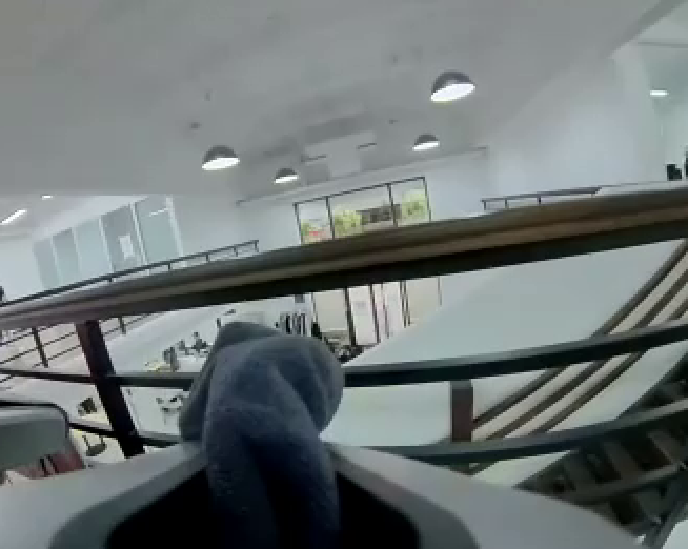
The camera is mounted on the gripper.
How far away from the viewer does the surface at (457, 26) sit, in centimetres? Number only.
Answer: 366.5
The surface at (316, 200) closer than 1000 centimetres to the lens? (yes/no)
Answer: yes
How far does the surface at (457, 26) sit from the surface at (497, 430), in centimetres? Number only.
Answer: 462.0
